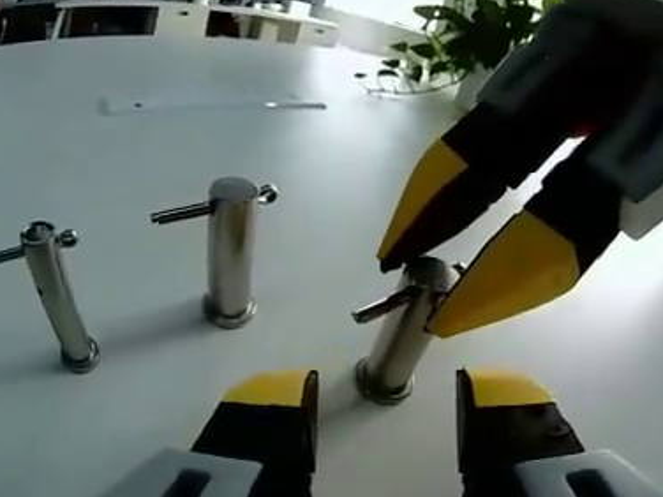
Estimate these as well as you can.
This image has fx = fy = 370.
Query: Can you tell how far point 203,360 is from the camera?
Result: 5.7 inches
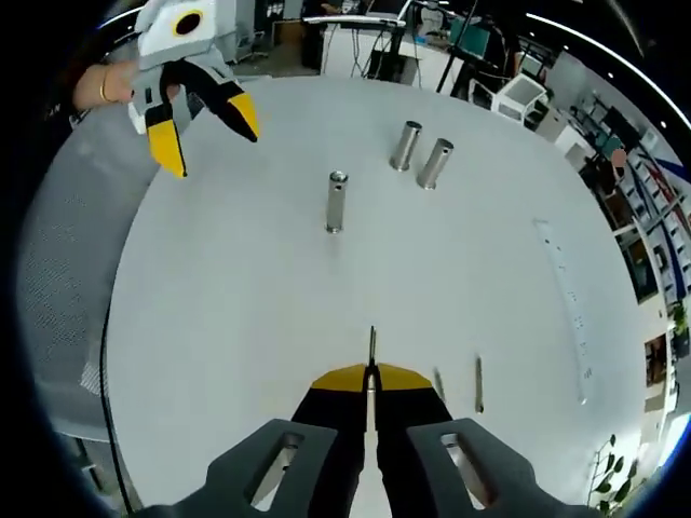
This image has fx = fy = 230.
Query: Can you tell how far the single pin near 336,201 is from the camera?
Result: 6.7 inches
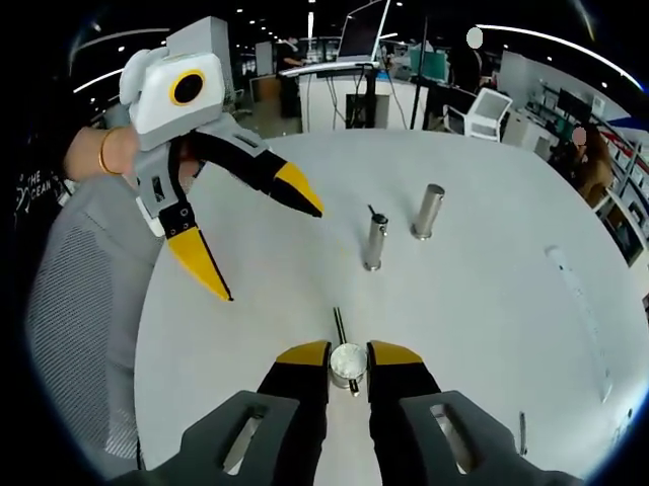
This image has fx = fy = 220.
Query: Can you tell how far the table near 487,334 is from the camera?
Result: 6.1 inches
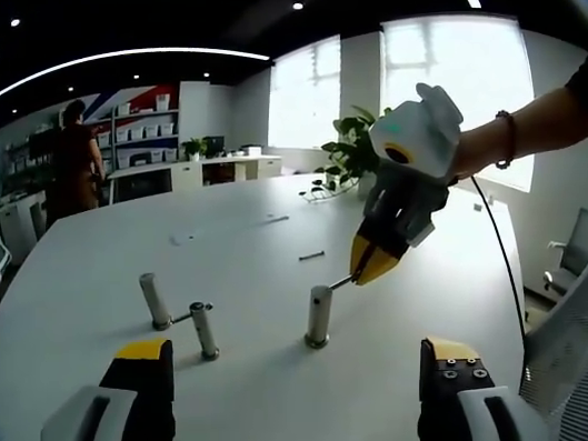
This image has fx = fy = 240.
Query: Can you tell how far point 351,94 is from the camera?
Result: 105.1 inches
